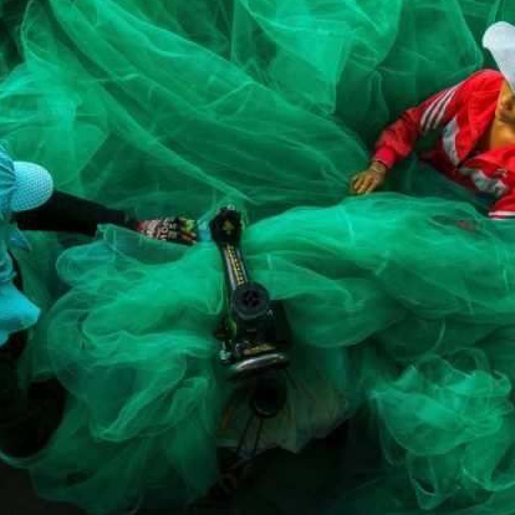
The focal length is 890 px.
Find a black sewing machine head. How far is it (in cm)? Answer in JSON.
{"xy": [248, 312], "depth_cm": 187.5}
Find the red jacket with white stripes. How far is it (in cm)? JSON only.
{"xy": [489, 171], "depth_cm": 227.1}
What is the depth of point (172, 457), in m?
2.068
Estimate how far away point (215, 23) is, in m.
2.288
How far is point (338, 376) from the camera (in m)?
2.110
